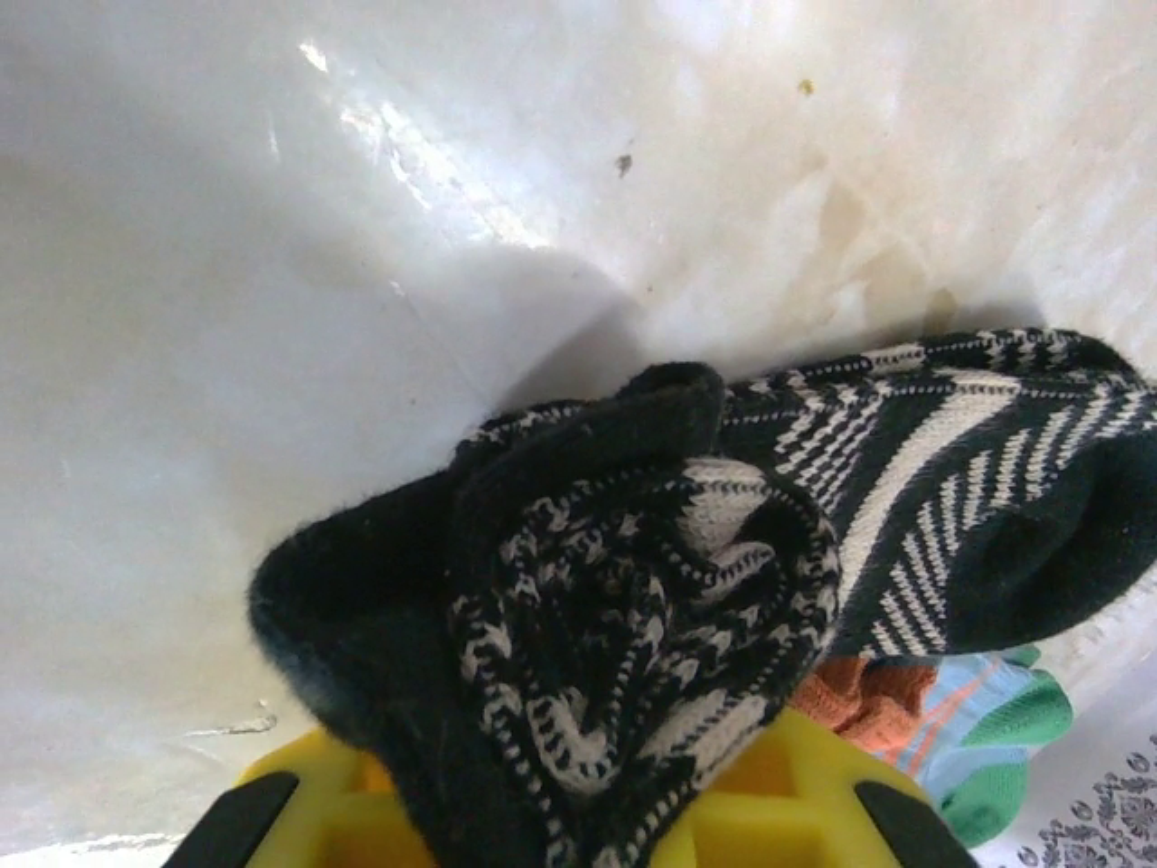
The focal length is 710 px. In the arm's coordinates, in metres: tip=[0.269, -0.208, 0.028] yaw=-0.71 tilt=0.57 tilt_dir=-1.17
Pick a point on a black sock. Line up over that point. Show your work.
Black sock: at (940, 489)
Where the gripper would land: (511, 602)
Error right in the picture ≈ 0.068 m
Error up in the picture ≈ 0.007 m
Picture right, in the arm's axes = (cos(yaw), sin(yaw)) = (cos(-0.71), sin(-0.71)) = (0.758, -0.652)
Picture up, in the arm's axes = (-sin(yaw), cos(yaw)) = (0.652, 0.758)
Move = error right × picture right + error up × picture up = 0.068 × (0.758, -0.652) + 0.007 × (0.652, 0.758) = (0.056, -0.039) m
New position = tip + move = (0.269, -0.208) + (0.056, -0.039) = (0.325, -0.247) m
Length of the move = √(0.056² + (-0.039)²) = 0.068 m
Lined up before moving (within 0.02 m)? 0.068 ≥ 0.02, so no
